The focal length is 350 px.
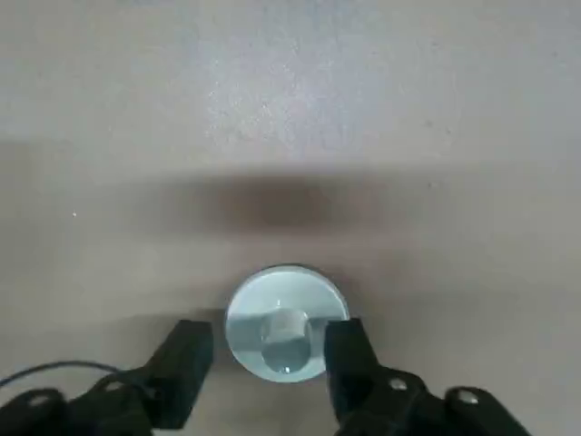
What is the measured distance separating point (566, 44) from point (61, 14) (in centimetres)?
22.2

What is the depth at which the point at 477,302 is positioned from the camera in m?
0.18

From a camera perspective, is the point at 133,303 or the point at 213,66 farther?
the point at 133,303

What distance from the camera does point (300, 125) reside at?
0.16 metres

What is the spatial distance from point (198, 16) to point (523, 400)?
252 millimetres

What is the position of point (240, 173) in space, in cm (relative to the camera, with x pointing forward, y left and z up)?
(16.4, 2.5, 2.2)

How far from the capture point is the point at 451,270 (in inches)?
6.87

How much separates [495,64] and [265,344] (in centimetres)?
16.3

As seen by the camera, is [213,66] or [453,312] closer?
[213,66]

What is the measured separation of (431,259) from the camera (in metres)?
0.17

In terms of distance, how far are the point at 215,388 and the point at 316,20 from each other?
7.35 inches

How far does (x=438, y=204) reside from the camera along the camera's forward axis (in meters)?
0.17

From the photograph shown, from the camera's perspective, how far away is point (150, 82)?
6.16 inches

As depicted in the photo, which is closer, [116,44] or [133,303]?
[116,44]

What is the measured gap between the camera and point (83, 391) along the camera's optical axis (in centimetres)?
18.5

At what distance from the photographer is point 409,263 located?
174mm

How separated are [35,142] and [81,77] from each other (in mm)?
37

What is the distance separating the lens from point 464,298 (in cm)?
17.7

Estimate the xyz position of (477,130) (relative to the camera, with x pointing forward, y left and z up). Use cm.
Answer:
(16.2, -8.5, 4.2)

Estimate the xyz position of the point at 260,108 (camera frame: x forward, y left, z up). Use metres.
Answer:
(0.159, 0.015, 0.051)

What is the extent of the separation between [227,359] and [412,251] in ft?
0.36
